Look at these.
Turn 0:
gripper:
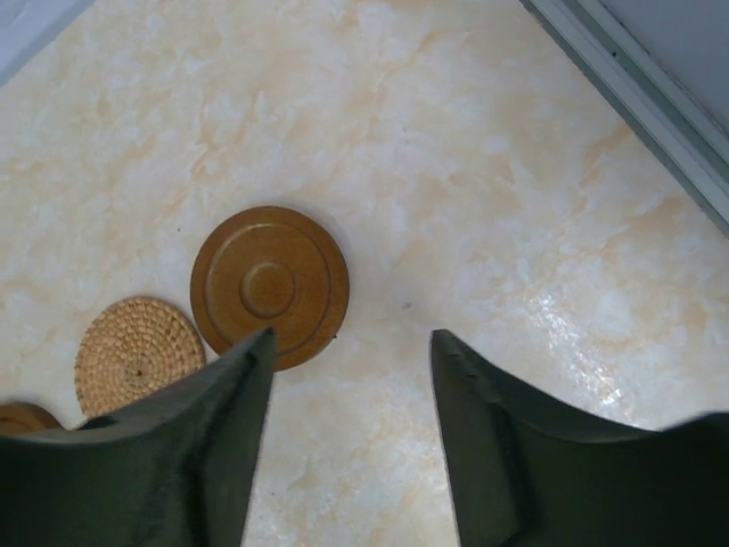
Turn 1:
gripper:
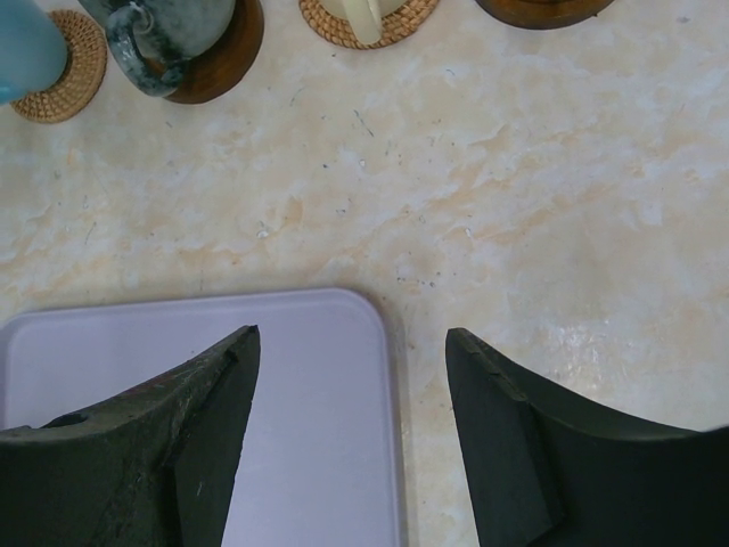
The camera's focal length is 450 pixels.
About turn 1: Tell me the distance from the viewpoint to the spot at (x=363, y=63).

Its depth is about 30.8 centimeters.

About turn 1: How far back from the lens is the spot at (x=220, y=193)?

Roughly 32.1 centimeters.

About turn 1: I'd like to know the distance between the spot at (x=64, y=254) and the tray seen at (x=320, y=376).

Approximately 22.9 centimeters.

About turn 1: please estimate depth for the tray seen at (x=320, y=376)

Roughly 28.6 centimeters.

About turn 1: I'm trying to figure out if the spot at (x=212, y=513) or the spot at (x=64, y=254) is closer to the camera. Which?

The spot at (x=212, y=513), by the look of it.

